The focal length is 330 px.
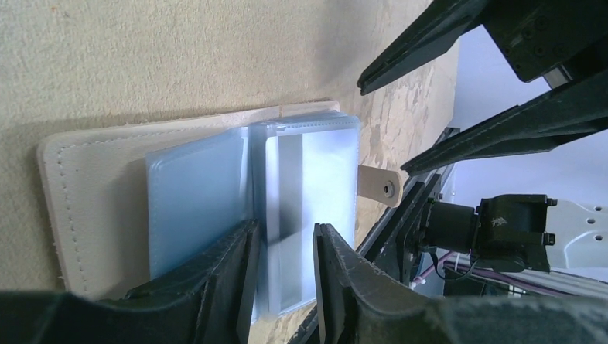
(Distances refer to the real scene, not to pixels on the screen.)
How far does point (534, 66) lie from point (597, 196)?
0.602 metres

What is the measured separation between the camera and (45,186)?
8.4cm

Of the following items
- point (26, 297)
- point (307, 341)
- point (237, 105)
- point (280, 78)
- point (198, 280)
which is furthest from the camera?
point (307, 341)

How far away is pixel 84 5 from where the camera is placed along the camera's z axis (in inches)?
3.37

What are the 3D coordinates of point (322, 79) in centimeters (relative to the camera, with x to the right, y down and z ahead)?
(1.1, -5.4, 19.5)

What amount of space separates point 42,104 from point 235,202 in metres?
0.071

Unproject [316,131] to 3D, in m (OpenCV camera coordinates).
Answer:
(0.006, -0.018, 0.152)

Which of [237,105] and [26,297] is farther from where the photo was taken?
[237,105]

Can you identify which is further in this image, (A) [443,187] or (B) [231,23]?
(A) [443,187]

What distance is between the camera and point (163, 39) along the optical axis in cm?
10.6

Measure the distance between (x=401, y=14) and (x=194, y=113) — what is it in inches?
9.81

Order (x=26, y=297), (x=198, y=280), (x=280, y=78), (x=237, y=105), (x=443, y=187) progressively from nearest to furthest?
(x=26, y=297), (x=198, y=280), (x=237, y=105), (x=280, y=78), (x=443, y=187)

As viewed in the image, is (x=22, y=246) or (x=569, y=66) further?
(x=569, y=66)

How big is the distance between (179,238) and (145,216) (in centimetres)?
1.3

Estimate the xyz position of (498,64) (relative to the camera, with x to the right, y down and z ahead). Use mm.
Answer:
(349, -193, 596)

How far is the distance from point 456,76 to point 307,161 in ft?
1.951

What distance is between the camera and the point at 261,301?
0.510 feet

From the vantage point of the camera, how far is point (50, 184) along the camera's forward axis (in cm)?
8.4

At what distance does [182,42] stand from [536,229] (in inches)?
15.83

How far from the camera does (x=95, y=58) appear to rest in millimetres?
89

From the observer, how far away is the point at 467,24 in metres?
0.149

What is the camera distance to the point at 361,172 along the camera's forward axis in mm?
212

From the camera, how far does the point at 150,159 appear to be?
0.333ft
